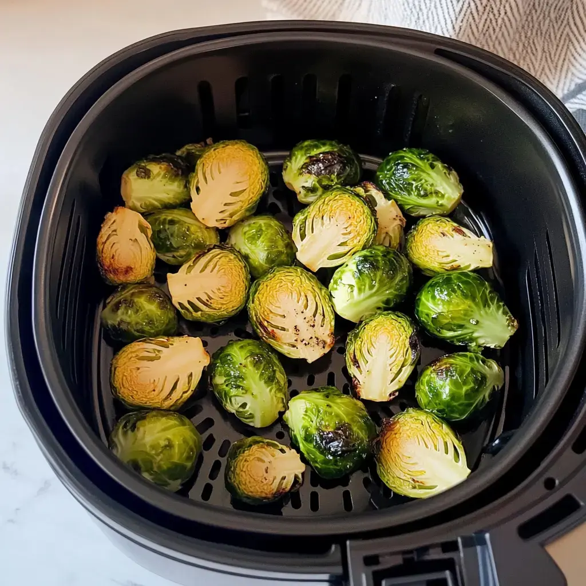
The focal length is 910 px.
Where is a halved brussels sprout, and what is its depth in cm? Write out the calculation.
Pixel: (158, 372)
Endpoints: (110, 385), (209, 357)
Span in the image = sqrt((209 - 110)^2 + (385 - 357)^2) = 103 px
Physical span: about 4.1 cm
Distance = focal length * physical span / span in the image = 910 * 4.1 / 103 = 36.2 cm
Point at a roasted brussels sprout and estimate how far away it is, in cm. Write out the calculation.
Pixel: (464, 311)
Endpoints: (419, 292), (514, 332)
Span in the image = sqrt((514 - 419)^2 + (332 - 292)^2) = 103 px
Physical span: about 4.3 cm
Distance = focal length * physical span / span in the image = 910 * 4.3 / 103 = 38.0 cm
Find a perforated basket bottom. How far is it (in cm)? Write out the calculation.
Pixel: (300, 380)
Endpoints: (95, 412), (505, 371)
Span in the image = sqrt((505 - 95)^2 + (412 - 371)^2) = 412 px
Physical span: about 17.2 cm
Distance = focal length * physical span / span in the image = 910 * 17.2 / 412 = 38.0 cm
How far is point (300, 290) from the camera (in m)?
0.38
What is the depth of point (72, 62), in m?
0.47
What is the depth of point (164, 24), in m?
0.49
